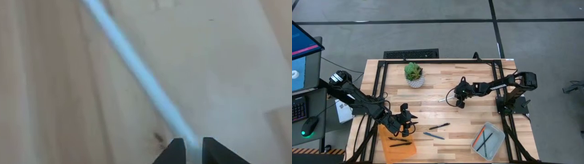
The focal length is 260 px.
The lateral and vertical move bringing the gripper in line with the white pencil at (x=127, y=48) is 1.2 inches left and 1.4 inches up.
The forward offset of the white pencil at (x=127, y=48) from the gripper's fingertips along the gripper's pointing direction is 1.5 inches.
